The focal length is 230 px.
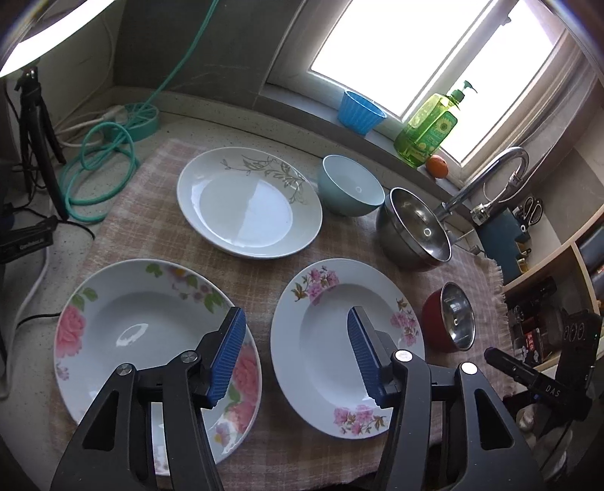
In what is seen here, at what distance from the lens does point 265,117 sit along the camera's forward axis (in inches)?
16.26

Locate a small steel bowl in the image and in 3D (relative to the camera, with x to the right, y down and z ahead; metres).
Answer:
(453, 317), at (0.261, 0.112, 0.314)

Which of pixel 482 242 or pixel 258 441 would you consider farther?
pixel 482 242

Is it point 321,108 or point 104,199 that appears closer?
point 104,199

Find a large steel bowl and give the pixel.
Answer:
[415, 230]

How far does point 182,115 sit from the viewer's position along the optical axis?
386mm

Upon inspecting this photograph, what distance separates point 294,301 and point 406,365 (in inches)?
6.16

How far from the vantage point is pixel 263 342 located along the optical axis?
205mm

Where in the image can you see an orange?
(437, 166)

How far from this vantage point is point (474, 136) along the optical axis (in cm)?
56.8

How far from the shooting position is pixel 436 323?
267 mm

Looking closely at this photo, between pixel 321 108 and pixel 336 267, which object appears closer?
pixel 336 267

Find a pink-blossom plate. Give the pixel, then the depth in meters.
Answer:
[325, 332], 0.233 meters

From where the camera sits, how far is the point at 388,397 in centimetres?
6.3

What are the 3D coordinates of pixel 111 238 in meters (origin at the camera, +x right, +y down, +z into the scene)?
(-0.194, -0.013, 0.184)

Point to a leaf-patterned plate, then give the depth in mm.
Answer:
[245, 204], 285 mm

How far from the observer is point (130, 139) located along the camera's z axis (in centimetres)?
24.4

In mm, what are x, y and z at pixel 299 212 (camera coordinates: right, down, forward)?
(2, -52, 307)

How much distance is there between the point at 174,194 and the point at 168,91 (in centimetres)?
30.5

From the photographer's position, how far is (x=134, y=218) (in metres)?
0.208

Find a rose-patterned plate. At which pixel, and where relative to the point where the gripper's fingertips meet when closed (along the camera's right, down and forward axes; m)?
(143, 332), offset (-0.135, 0.037, 0.031)

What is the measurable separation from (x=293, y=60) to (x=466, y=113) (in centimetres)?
56.7

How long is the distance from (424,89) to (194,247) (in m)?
0.657
